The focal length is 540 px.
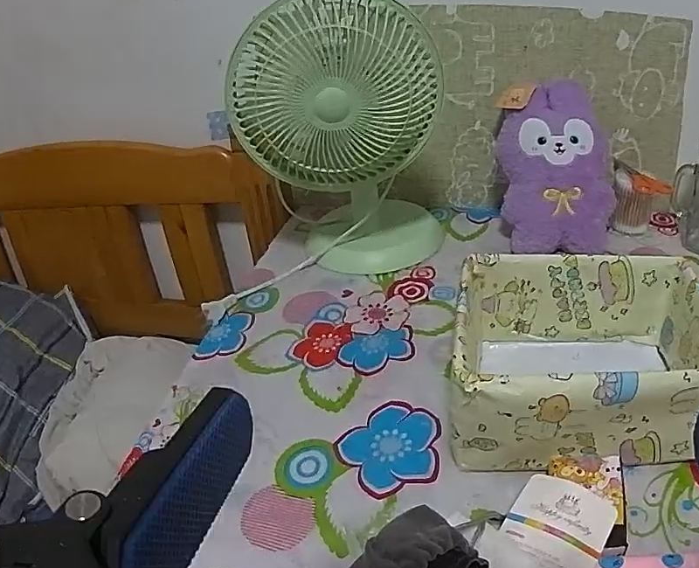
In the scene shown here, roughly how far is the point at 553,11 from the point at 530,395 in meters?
0.520

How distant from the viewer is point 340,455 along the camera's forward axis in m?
0.410

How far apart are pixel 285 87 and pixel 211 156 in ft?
1.033

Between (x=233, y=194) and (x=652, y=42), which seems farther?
(x=233, y=194)

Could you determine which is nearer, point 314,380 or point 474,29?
point 314,380

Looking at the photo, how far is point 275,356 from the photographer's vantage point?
1.716ft

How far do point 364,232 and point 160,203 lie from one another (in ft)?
1.251

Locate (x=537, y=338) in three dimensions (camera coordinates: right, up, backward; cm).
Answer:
(16.8, -5.1, -46.2)

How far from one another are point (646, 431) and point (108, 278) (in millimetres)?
940

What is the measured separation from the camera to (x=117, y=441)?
547mm

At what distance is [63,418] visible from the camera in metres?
0.747

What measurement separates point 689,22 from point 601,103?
17.1cm

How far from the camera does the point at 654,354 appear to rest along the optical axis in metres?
0.429

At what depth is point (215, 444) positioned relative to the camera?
10.1 cm

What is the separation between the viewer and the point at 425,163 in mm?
742

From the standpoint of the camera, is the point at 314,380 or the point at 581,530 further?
the point at 314,380

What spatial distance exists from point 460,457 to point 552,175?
369 millimetres

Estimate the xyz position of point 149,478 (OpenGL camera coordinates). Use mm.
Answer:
(-36, -34, -85)

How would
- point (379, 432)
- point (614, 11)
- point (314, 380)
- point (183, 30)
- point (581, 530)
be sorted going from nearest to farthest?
point (581, 530)
point (379, 432)
point (314, 380)
point (614, 11)
point (183, 30)

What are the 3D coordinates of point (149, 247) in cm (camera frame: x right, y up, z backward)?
(-36.7, 5.9, -93.3)

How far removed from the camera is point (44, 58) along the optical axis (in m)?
0.791

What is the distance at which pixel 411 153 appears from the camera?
548 mm

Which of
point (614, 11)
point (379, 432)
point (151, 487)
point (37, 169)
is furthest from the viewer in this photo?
point (37, 169)
